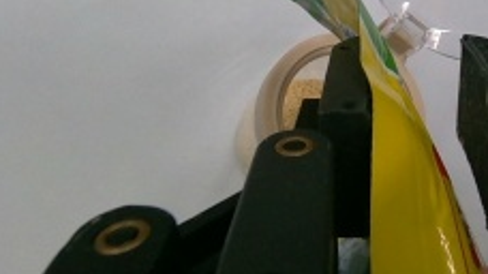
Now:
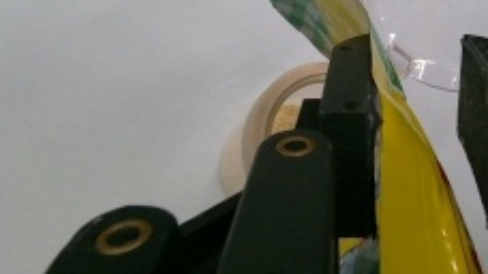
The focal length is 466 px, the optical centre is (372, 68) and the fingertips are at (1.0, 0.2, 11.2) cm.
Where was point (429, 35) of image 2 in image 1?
[444, 3]
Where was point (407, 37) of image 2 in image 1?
[421, 6]
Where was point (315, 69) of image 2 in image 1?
[325, 41]
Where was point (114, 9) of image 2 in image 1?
out of view
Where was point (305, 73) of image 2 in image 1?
[315, 45]
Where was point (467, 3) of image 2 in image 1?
out of view
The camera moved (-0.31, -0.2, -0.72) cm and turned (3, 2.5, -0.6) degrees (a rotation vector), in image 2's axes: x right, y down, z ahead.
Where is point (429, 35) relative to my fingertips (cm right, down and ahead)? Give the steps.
Match in image 1: (444, 3)
Lens distortion: small
Without the rotation = (444, 3) rotated by (-3, -2.5, 0.6) degrees = (423, 29)
Shift in x = 423 − 429 = -6 px, too small to triangulate
Depth ≈ 21.8 cm
Right of the camera = (x − centre x) × depth ÷ focal length = (429 − 372) × 21.8 ÷ 466 = 2.7 cm
Down from the camera = (y − centre y) × depth ÷ focal length = (35 − 68) × 21.8 ÷ 466 = -1.5 cm
From the fingertips = (right, down, depth) − fingertips = (2.7, -1.5, 21.8) − (1.0, 0.2, 11.2) = (1.7, -1.7, 10.6) cm
Would the fingertips close on that exact spot? no
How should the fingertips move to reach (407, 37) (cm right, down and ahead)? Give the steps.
Match in image 1: (421, 6)
Lens distortion: small
Without the rotation = (421, 6) rotated by (-3, -2.5, 0.6) degrees = (401, 31)
Shift in x = 401 − 407 = -6 px, too small to triangulate
Depth ≈ 22.1 cm
Right of the camera = (x − centre x) × depth ÷ focal length = (407 − 372) × 22.1 ÷ 466 = 1.7 cm
Down from the camera = (y − centre y) × depth ÷ focal length = (37 − 68) × 22.1 ÷ 466 = -1.5 cm
From the fingertips = (right, down, depth) − fingertips = (1.7, -1.5, 22.1) − (1.0, 0.2, 11.2) = (0.7, -1.7, 10.9) cm
Would the fingertips close on that exact spot? no
